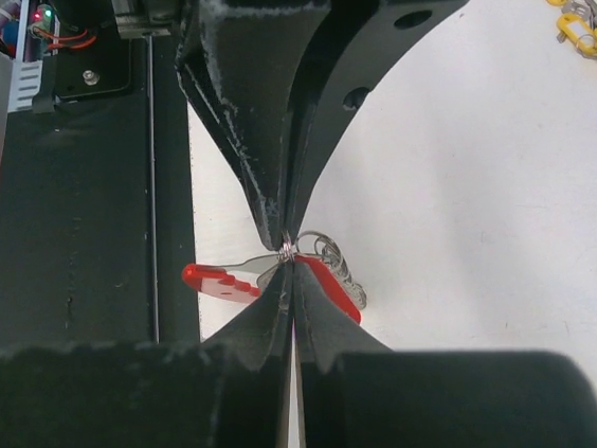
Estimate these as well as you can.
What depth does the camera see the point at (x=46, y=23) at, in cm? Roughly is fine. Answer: 41 centimetres
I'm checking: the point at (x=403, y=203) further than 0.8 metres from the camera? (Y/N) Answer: N
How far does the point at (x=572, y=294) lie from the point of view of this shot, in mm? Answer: 307 millimetres
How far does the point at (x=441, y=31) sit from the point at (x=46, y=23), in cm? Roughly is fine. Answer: 39 centimetres
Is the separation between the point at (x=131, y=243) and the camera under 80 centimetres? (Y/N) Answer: Y
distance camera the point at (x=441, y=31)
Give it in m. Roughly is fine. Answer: 0.39 metres
